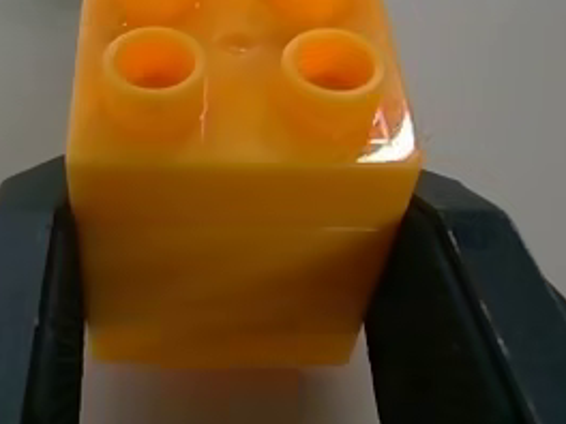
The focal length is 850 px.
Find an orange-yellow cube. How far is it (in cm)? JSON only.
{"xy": [245, 153], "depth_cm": 7.6}
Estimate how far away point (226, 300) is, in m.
0.089
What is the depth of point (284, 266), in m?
0.085
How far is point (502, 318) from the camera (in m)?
0.066
